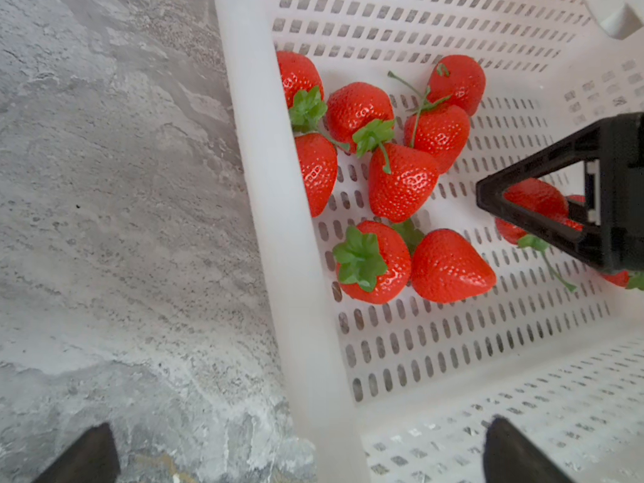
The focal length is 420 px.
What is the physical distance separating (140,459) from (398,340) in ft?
0.456

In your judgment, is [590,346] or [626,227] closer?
[626,227]

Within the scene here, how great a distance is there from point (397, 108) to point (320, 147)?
0.313 feet

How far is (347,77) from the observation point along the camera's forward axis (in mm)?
261

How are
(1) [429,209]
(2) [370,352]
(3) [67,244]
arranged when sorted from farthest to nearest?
(1) [429,209] > (2) [370,352] > (3) [67,244]

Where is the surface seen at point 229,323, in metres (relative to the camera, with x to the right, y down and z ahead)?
(-0.046, 0.037, 0.209)

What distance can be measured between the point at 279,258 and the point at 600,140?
0.484 feet

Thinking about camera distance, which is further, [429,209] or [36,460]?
[429,209]

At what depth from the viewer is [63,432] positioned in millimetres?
170

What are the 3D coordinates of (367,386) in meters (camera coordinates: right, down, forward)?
(0.023, 0.070, 0.232)

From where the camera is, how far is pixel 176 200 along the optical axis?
210 millimetres

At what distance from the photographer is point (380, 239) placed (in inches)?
8.29

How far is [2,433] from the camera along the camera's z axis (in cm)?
16.1

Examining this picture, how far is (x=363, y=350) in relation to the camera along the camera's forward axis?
0.781 feet

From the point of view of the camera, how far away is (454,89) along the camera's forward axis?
25.8 centimetres

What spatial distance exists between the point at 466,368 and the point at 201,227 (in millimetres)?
172

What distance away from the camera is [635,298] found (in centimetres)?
33.6

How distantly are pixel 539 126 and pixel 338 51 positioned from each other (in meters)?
0.187

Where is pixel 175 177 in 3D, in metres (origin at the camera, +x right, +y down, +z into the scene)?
(-0.076, -0.031, 0.213)

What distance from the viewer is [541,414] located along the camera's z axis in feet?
0.722

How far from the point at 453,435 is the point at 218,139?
0.182 meters

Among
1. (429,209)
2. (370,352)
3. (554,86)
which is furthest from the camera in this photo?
(554,86)

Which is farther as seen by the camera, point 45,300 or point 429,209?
point 429,209
